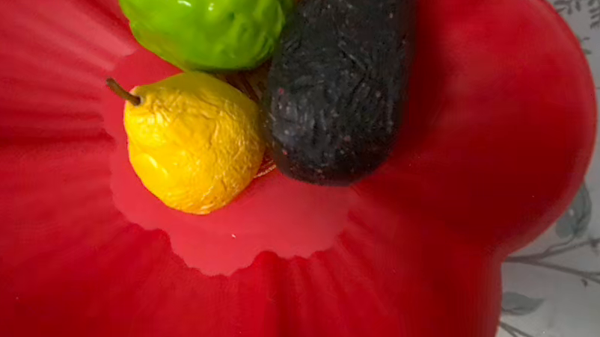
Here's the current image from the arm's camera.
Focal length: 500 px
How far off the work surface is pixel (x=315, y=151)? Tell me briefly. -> It's 50 mm up.
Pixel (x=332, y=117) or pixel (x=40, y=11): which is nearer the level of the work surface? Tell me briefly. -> It's pixel (x=40, y=11).
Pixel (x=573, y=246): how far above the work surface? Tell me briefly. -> Its height is 0 mm.
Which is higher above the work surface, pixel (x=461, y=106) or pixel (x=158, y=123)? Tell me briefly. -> It's pixel (x=158, y=123).
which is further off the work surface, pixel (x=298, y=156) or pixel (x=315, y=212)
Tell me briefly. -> Pixel (x=298, y=156) is higher.
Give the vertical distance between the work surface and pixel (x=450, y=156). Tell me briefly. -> Its height is 17 mm.
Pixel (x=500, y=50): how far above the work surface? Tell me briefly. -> Its height is 35 mm.
